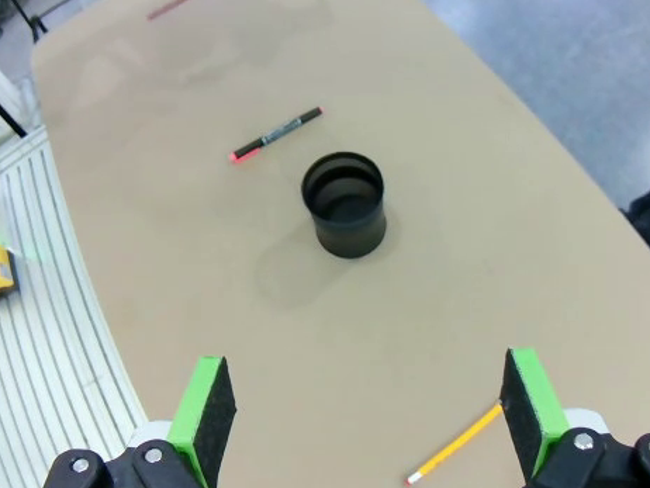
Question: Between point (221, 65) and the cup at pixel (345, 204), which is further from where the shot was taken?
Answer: Point (221, 65).

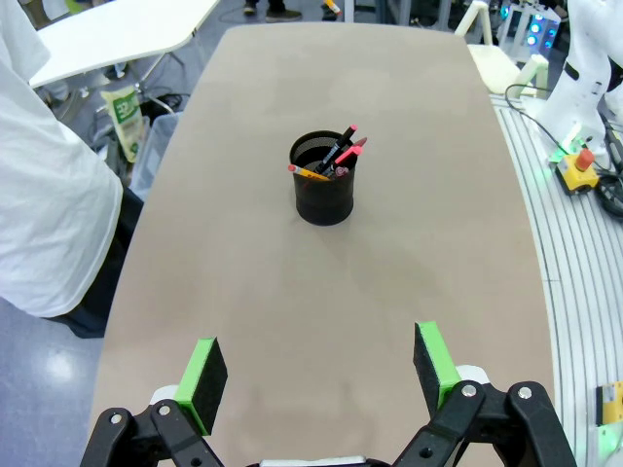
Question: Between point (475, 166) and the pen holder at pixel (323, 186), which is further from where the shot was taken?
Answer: Point (475, 166).

